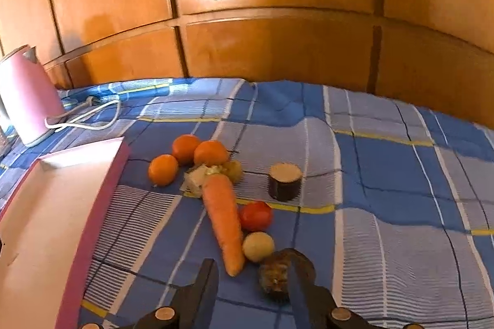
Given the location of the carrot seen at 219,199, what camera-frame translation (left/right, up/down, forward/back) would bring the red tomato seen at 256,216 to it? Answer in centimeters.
3.3 centimeters left, 1.5 centimeters up, 0.5 centimeters forward.
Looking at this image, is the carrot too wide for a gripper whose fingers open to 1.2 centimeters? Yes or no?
Yes.
